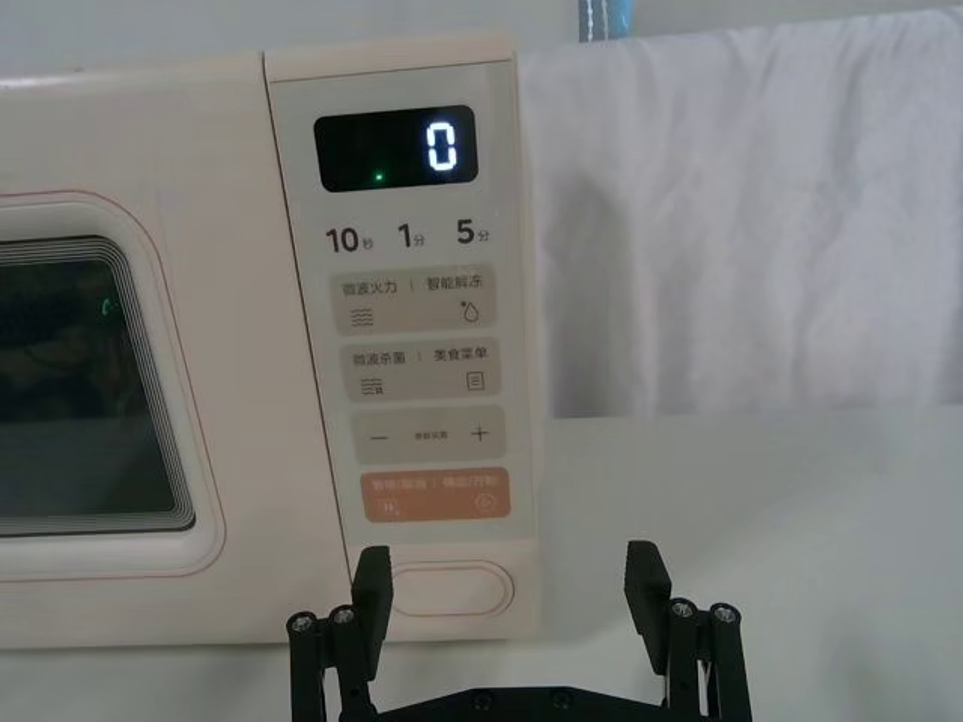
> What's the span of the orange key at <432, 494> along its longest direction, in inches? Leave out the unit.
2.3
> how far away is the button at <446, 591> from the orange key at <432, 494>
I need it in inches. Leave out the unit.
1.9
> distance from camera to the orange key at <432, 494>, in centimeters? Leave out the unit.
23.5
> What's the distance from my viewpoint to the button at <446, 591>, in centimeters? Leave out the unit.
25.1
